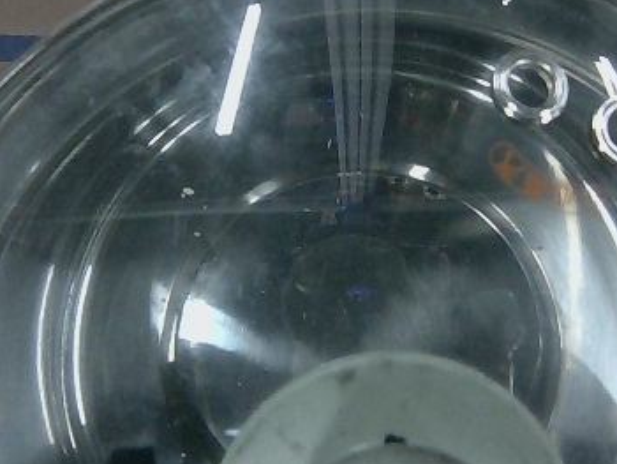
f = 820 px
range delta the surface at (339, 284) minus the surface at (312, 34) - 77 millimetres
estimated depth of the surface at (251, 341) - 276 millimetres
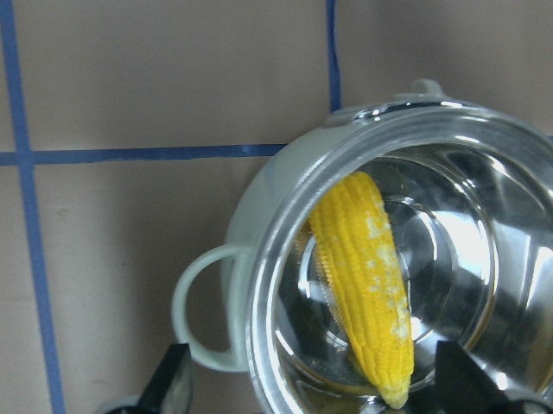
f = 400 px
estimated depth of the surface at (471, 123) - 240 millimetres
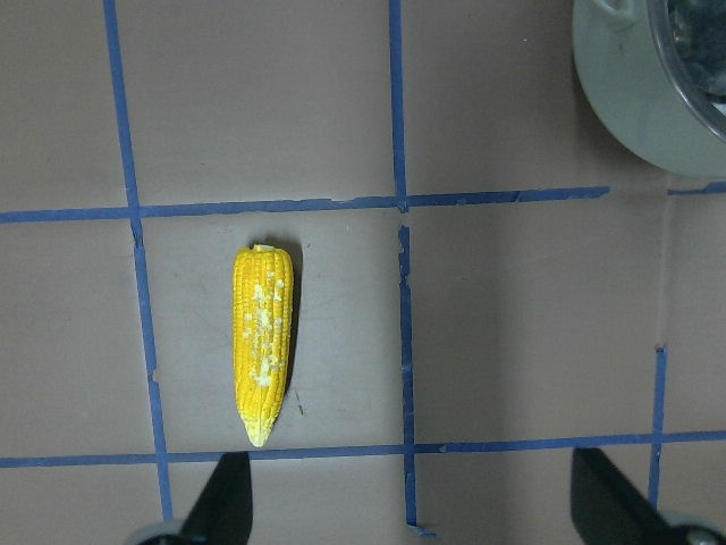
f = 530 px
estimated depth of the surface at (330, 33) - 446 millimetres
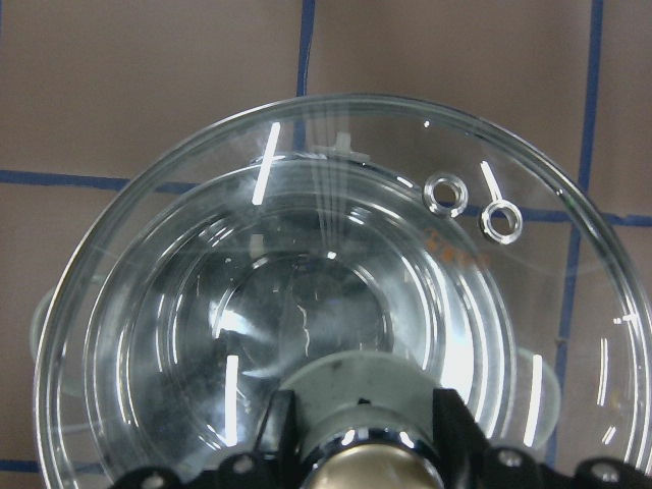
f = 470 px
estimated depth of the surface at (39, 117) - 379 millimetres
